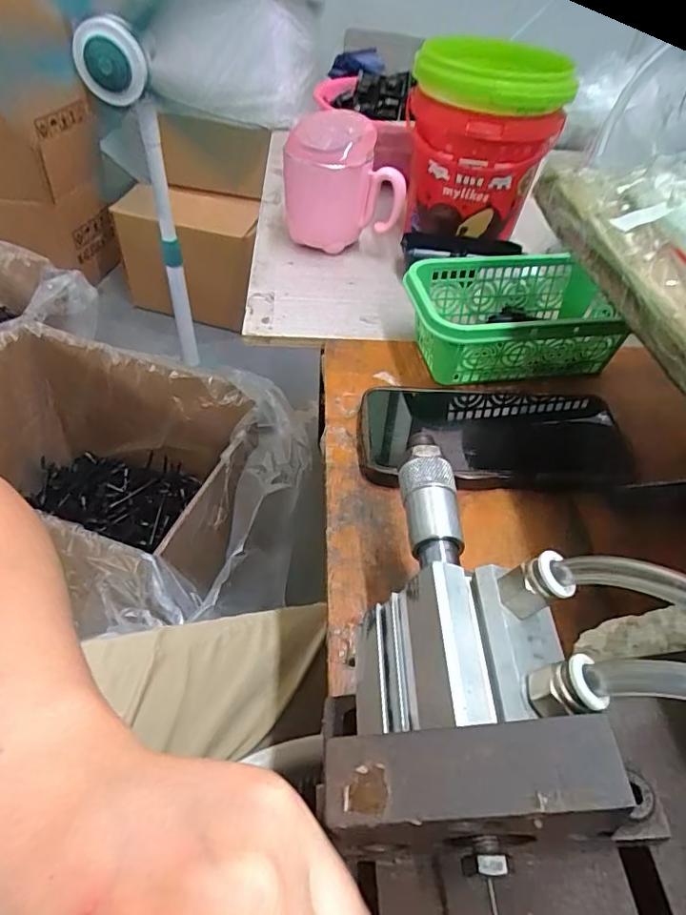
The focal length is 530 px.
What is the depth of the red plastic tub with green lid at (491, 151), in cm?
49.7
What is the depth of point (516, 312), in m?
0.366
